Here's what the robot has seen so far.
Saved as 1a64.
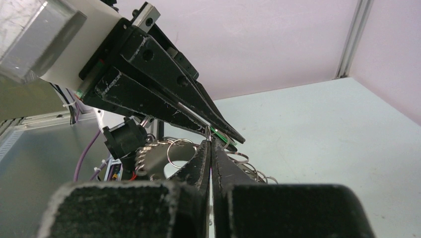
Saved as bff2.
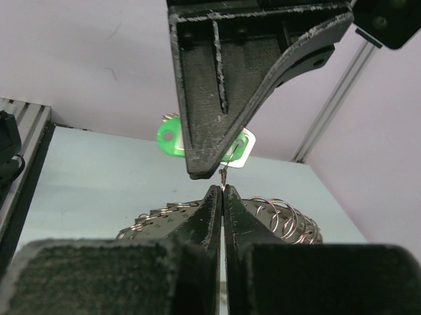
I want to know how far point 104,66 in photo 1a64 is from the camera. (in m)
0.136 meters
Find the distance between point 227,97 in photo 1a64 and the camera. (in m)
0.854 meters
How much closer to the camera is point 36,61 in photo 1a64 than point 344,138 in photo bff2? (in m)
0.679 meters
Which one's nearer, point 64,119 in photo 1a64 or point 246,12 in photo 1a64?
point 246,12 in photo 1a64
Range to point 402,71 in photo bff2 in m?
0.647 meters
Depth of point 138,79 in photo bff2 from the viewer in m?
0.673 meters
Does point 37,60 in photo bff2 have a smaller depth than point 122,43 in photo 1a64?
nope
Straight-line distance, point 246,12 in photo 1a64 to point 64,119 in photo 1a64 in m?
0.726 meters
